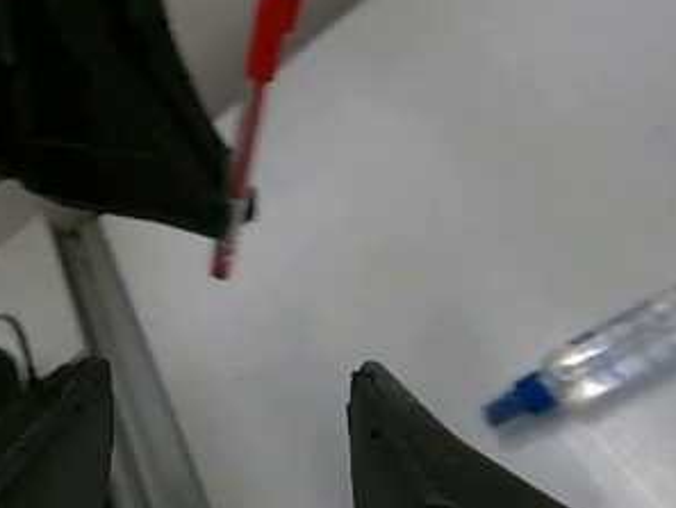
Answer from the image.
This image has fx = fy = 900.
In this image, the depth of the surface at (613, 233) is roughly 555 mm.
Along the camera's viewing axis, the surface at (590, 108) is 614 mm out.
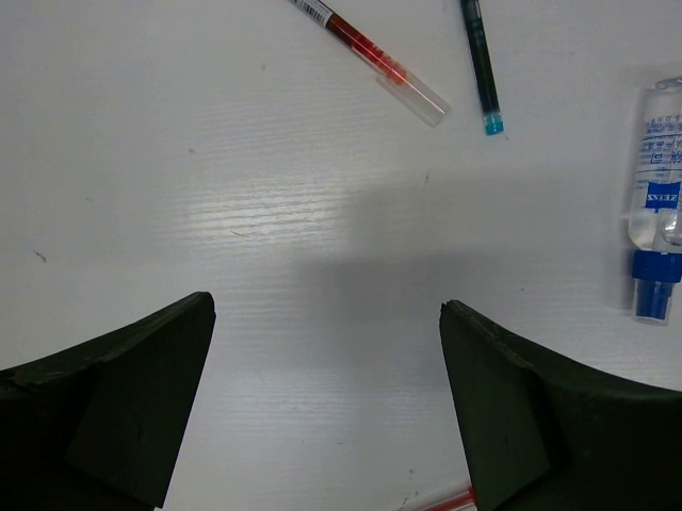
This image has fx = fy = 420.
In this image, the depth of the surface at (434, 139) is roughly 241 mm.
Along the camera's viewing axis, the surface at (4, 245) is 258 mm out.
